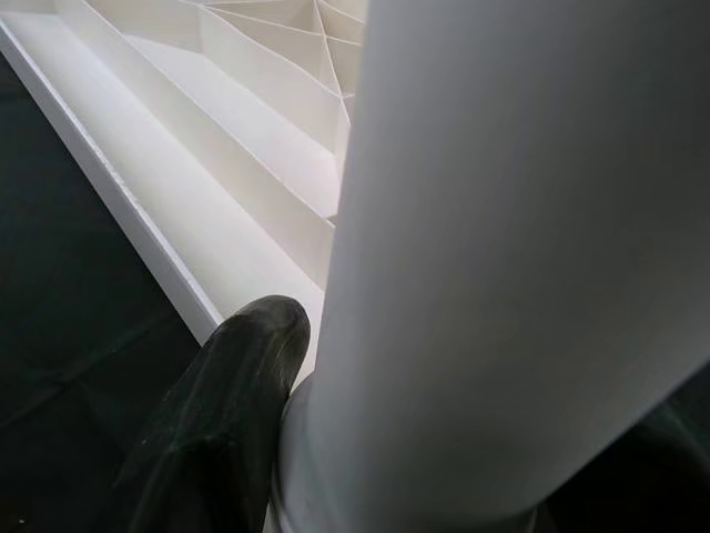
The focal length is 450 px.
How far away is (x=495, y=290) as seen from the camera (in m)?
0.053

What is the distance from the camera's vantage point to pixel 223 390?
0.061 m

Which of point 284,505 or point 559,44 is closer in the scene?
point 559,44

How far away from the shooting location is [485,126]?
0.155 ft

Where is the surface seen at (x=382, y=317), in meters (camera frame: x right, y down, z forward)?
(0.004, 0.007, 0.061)

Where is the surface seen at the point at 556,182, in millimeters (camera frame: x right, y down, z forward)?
(21, -8, 46)

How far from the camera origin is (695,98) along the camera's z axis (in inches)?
1.60

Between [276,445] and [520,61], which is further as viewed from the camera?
[276,445]

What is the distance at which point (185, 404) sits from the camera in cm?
5.9

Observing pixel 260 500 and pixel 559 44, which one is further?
pixel 260 500

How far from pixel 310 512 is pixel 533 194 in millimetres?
55

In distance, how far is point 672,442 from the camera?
6.0 centimetres

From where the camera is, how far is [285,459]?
0.068 meters

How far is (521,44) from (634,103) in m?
0.012

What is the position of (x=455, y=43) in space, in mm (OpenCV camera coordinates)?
(10, -23, 46)

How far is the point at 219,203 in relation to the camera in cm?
20.1

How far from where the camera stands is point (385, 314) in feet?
0.199

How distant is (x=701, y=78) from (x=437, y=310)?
0.115ft

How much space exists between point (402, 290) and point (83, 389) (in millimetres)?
145

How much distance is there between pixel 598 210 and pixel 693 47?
0.053 feet

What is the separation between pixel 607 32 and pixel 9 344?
0.646 feet
